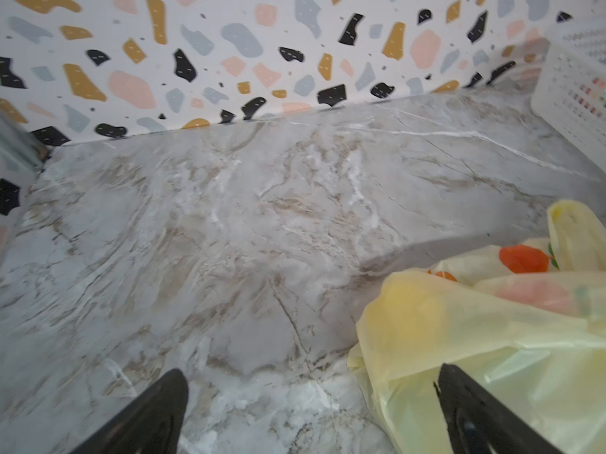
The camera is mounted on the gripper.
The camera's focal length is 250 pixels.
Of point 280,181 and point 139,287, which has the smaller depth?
Between point 280,181 and point 139,287, the lens is nearest to point 139,287.
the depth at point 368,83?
In this image, the depth of point 368,83 is roughly 48.7 cm.
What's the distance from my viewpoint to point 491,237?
Measured from the camera, point 491,237 is 31.2 cm away.
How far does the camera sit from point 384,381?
The camera sees point 384,381 at a depth of 18.8 cm.
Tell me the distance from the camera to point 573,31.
The scene depth at point 573,31 is 38.4 cm.
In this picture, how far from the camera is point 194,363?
The depth of point 194,363 is 25.5 cm.
